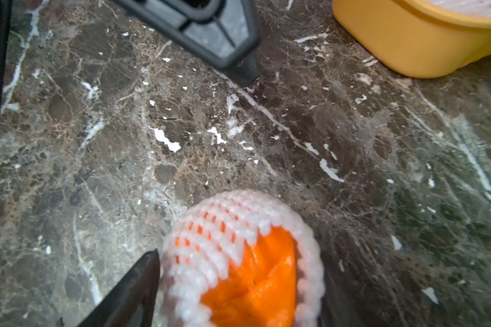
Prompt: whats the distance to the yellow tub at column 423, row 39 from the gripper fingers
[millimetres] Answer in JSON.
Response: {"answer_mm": 209}

